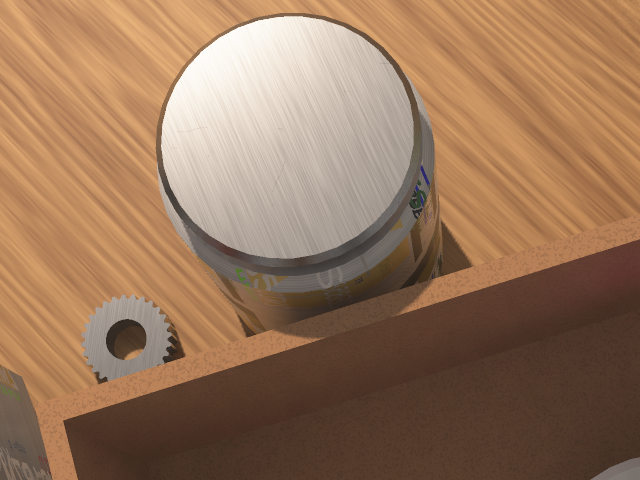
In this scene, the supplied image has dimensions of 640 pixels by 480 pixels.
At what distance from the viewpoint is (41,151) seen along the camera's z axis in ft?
1.937

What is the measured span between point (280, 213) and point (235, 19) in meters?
0.189

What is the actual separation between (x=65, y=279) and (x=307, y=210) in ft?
0.586

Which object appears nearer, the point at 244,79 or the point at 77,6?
the point at 244,79

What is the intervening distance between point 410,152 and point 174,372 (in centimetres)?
9.3

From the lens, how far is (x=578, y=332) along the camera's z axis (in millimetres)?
549

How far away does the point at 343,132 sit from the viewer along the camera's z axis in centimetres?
43.0

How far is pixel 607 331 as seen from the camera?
54.8cm

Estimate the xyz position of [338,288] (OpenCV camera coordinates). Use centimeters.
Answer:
(0.5, 1.4, 44.5)

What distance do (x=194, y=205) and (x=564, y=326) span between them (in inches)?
6.60

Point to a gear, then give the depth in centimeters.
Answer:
(123,319), 55.7 centimeters

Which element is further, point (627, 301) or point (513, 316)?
point (627, 301)

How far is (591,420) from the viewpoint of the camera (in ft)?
1.775

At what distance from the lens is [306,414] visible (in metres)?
0.552

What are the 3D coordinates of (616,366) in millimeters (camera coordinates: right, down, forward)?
(106, 45, 545)

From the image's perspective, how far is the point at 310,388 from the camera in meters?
0.507

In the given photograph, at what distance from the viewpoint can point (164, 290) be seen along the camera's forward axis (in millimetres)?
572
